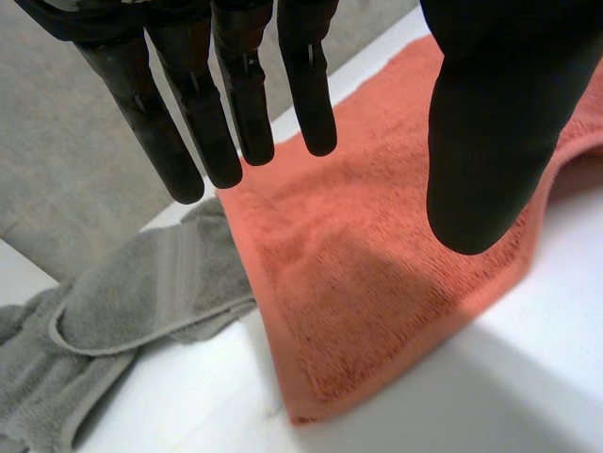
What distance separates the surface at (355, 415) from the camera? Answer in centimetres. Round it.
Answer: 16 centimetres
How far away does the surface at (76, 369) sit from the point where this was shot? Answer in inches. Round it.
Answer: 11 inches
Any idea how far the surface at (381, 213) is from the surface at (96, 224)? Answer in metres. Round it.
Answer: 0.59 metres
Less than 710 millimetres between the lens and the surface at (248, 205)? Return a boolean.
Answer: true
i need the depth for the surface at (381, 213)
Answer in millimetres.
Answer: 246 millimetres
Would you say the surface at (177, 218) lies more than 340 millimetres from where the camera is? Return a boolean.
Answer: true
